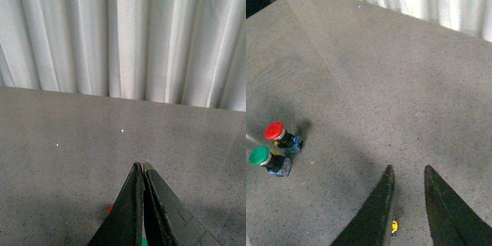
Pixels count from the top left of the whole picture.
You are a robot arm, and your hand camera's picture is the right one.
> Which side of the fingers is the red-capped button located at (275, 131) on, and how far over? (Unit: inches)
I'd say 8.9 in left.
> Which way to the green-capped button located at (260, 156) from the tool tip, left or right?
Left, I think.
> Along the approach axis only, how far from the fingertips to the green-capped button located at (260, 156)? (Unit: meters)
Around 0.205 m to go.
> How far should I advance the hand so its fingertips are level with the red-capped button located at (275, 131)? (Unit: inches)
Looks like 9.6 in.
